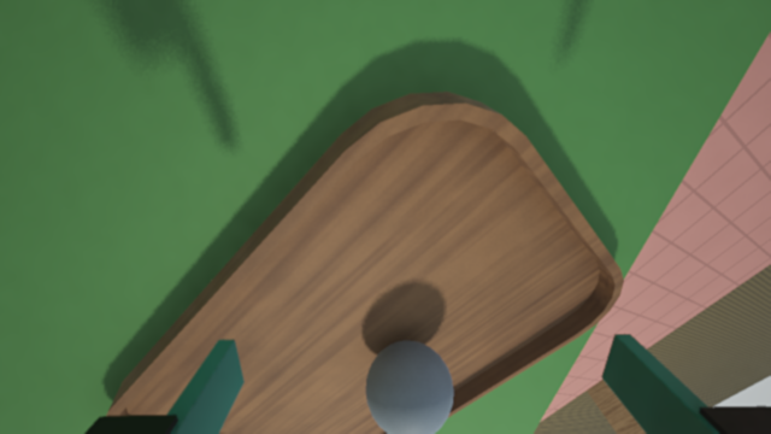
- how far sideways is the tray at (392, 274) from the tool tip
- Left 7 millimeters.
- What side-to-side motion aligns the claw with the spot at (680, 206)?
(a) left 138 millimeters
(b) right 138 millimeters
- (b)
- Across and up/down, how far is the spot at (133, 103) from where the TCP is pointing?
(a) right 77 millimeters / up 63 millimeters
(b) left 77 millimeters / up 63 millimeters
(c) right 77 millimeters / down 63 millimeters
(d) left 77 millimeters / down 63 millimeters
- (b)
